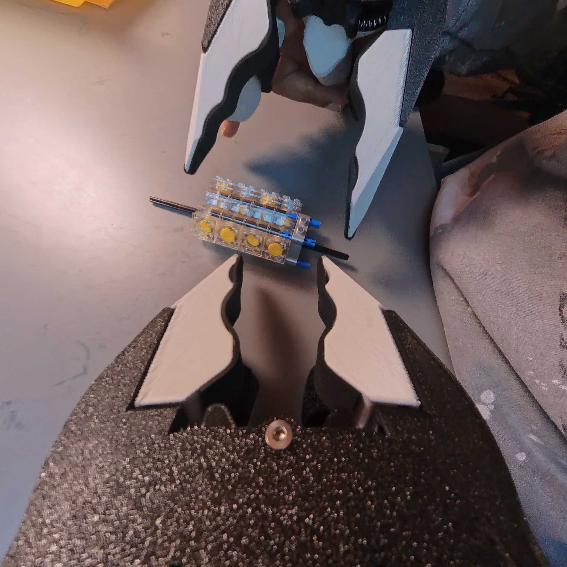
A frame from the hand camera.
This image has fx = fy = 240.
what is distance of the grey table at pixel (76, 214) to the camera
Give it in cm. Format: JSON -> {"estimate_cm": 16.5}
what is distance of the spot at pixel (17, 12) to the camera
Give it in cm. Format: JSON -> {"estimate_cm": 22.9}
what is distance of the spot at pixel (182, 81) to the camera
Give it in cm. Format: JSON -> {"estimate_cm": 23.0}
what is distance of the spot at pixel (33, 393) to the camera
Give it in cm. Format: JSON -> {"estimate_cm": 12.6}
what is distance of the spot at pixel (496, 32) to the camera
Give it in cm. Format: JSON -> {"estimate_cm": 18.1}
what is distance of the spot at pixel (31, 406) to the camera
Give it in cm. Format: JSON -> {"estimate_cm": 12.4}
